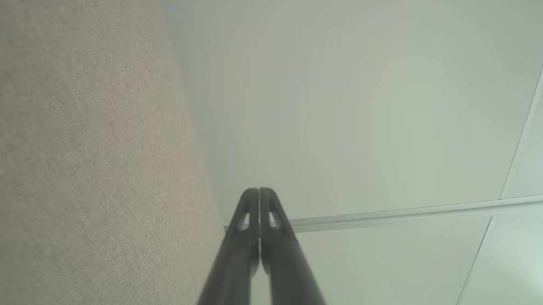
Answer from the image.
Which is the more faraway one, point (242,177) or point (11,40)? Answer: point (242,177)
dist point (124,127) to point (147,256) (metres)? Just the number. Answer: 0.122
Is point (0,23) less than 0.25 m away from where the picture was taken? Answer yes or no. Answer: yes
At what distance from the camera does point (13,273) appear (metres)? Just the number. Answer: 0.130
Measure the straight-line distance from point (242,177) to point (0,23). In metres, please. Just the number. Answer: 0.694
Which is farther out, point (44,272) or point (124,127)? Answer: point (124,127)
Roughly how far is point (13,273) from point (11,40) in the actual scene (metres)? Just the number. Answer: 0.127
